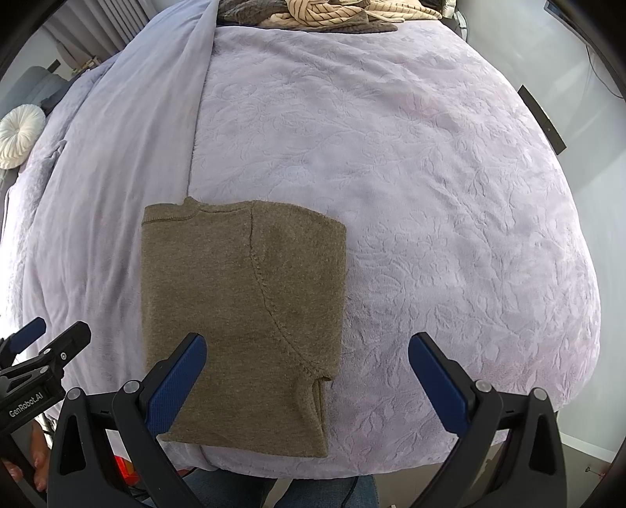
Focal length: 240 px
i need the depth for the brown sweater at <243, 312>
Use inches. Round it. 8 in
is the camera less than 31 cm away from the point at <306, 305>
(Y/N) Y
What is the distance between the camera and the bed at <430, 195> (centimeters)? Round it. 27 cm
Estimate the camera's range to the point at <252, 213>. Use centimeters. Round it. 23 cm
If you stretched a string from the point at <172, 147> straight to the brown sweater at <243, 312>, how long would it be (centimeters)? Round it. 28 cm
